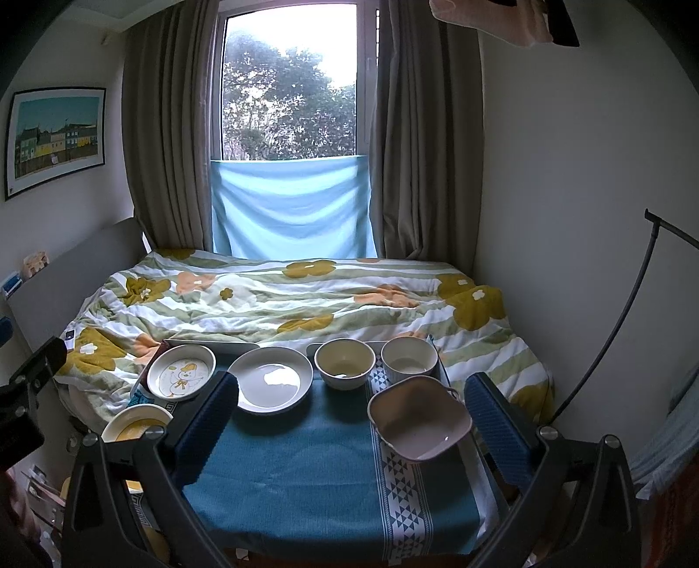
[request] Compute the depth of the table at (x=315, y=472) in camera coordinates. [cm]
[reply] 34.8 cm
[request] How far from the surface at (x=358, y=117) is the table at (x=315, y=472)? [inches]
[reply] 65.6 in
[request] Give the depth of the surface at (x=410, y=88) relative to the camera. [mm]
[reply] 1062 mm
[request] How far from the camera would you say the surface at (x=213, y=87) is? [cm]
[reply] 106.3 cm
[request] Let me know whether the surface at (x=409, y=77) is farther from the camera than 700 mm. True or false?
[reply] true
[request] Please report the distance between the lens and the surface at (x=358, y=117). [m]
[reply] 1.329 m
